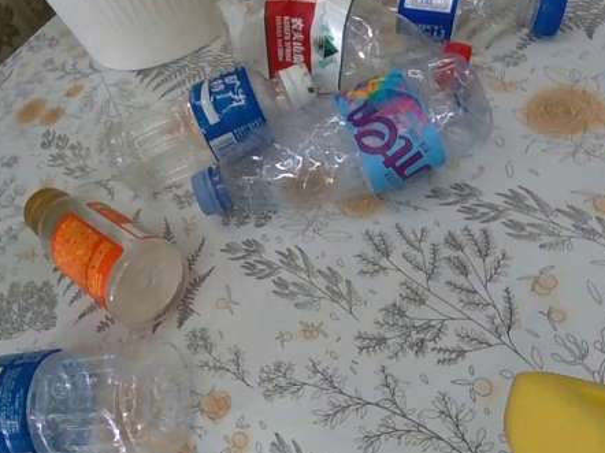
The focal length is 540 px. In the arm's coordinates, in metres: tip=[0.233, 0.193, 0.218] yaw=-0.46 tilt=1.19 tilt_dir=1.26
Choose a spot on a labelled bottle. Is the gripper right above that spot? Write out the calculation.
Labelled bottle: pixel (129, 268)
Going straight down, the gripper lands: below the image
Error right in the image ≈ -0.118 m
Error up in the image ≈ 0.146 m
Image right, in the arm's axes = (cos(yaw), sin(yaw)) = (cos(-0.46), sin(-0.46)) = (0.896, -0.444)
Image up, in the arm's axes = (-sin(yaw), cos(yaw)) = (0.444, 0.896)
Move = error right × image right + error up × image up = -0.118 × (0.896, -0.444) + 0.146 × (0.444, 0.896) = (-0.041, 0.183) m
New position = tip + move = (0.233, 0.193) + (-0.041, 0.183) = (0.192, 0.376) m
Length of the move = √((-0.041)² + 0.183²) = 0.188 m
Lined up (within 0.02 m)? 0.188 ≥ 0.02, so no
